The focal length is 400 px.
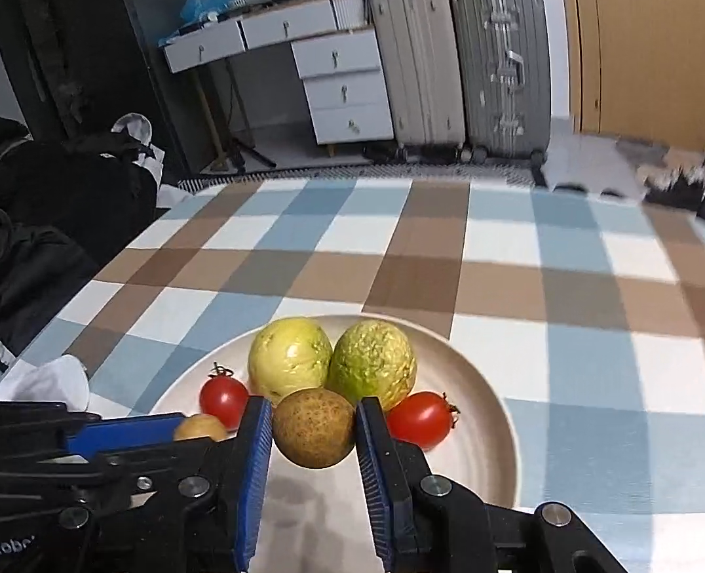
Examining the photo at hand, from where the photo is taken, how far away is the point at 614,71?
1.49 metres

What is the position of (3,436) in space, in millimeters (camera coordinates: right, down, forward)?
(-142, 60, 109)

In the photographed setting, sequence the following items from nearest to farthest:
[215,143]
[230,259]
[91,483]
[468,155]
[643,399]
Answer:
1. [91,483]
2. [643,399]
3. [230,259]
4. [468,155]
5. [215,143]

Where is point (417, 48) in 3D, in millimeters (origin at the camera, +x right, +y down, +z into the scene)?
(265, -898, 1321)

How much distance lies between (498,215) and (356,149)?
4.883ft

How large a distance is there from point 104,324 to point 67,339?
0.05 metres

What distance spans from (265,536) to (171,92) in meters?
2.06

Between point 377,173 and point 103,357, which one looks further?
point 377,173

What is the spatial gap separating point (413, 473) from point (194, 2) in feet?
7.11

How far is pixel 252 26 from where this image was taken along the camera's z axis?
1.38 metres

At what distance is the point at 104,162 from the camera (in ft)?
2.10

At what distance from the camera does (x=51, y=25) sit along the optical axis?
1.53 metres

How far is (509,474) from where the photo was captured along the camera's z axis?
153 millimetres

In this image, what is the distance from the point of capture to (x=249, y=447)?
0.09m

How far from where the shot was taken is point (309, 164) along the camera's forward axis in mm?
1781

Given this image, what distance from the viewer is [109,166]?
25.42 inches

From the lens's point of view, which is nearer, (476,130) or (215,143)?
(476,130)

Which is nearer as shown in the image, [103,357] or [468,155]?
[103,357]

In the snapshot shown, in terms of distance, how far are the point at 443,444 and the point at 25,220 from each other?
683 mm

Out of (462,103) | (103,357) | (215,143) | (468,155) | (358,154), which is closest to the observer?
(103,357)

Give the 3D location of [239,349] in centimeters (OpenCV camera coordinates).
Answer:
(-7.0, 3.9, 24.2)

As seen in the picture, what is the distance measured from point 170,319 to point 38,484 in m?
0.25

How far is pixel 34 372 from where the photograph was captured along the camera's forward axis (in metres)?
0.22
